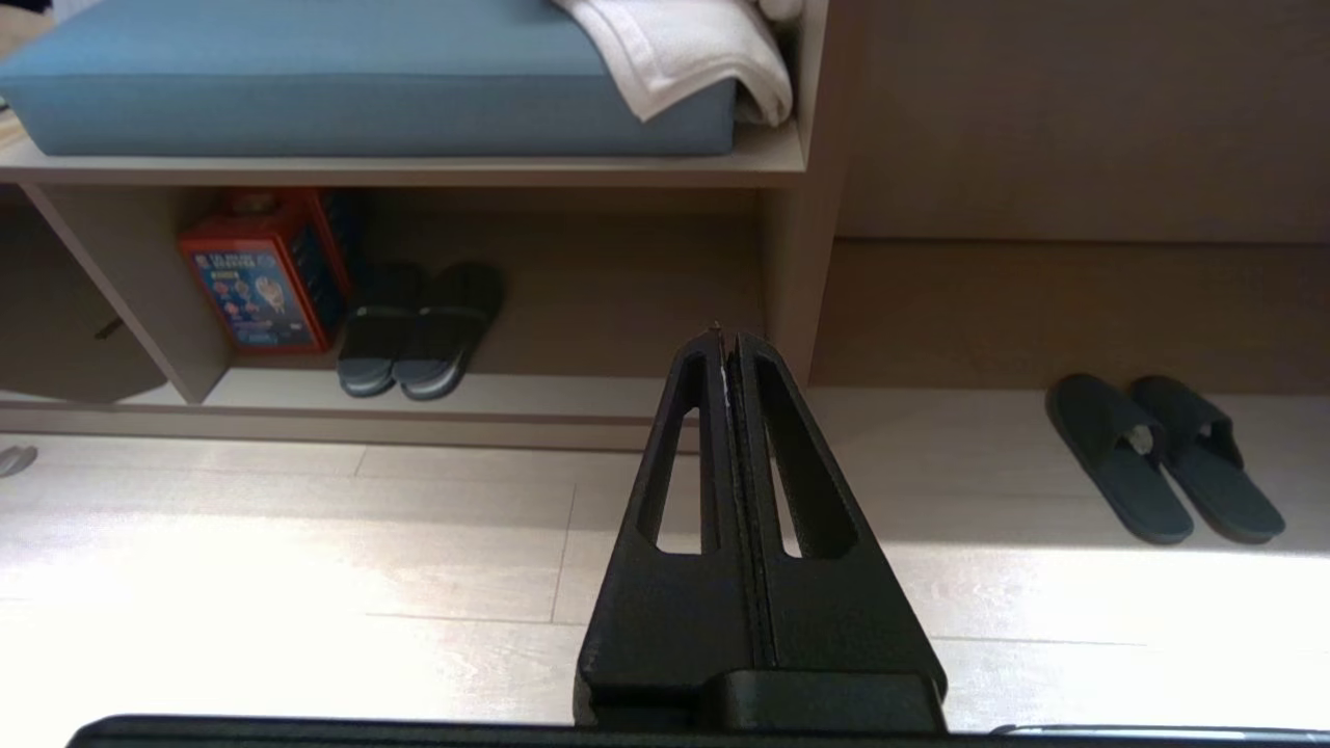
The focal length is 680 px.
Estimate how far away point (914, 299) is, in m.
1.150
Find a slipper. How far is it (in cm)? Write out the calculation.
Pixel: (1110, 432)
Edge pixels: (1071, 376), (1187, 536)
Apparent size = √((1187 - 1071)² + (536 - 376)²) = 198 px
Real size ≈ 25.7 cm
Distance = focal length · real size / apparent size = 680 · 25.7 / 198 = 88.3 cm
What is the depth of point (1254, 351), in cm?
104.5
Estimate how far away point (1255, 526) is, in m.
0.814
